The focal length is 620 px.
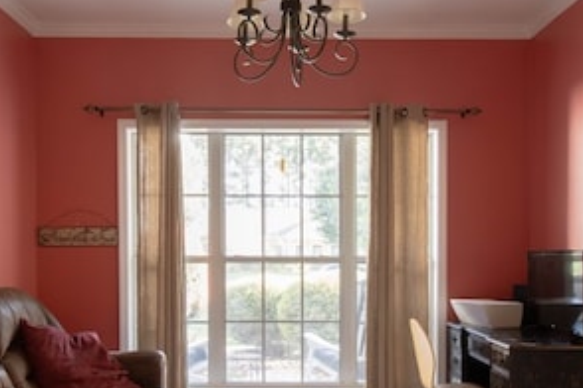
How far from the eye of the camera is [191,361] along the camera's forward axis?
4.52 meters

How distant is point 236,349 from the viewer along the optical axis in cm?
452

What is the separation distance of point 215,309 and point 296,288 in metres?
0.62

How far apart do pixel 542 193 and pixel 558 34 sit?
41.5 inches

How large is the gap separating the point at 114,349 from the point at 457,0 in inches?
131

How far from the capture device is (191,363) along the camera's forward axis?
14.8 feet

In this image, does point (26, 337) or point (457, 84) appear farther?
point (457, 84)

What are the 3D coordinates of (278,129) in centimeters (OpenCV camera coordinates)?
(-9, -46, 449)

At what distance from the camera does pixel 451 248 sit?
14.4ft

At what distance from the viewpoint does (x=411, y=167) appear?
14.1 ft

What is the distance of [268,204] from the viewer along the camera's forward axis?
4.58m

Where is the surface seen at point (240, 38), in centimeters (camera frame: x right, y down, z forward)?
(-19, -61, 247)

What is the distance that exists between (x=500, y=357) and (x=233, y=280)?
2017 mm

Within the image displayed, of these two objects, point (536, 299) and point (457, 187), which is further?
point (457, 187)

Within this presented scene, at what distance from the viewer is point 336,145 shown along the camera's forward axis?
181 inches

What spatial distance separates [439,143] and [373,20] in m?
0.99

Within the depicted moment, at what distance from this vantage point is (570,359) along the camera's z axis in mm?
3123

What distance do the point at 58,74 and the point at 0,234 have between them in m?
1.27

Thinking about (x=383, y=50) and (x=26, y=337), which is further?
(x=383, y=50)

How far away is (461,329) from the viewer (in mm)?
4040

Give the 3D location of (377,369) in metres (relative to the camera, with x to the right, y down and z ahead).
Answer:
(0.60, 1.23, 4.21)
